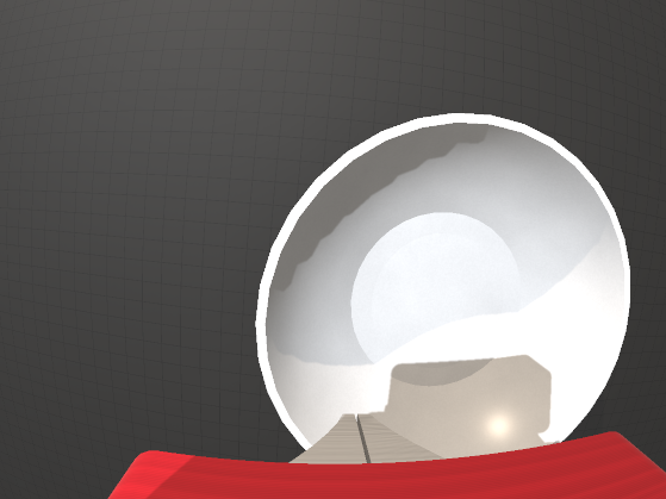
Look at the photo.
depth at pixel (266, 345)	4.8 in
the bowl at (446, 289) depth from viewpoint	6.3 in
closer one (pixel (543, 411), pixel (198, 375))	pixel (543, 411)
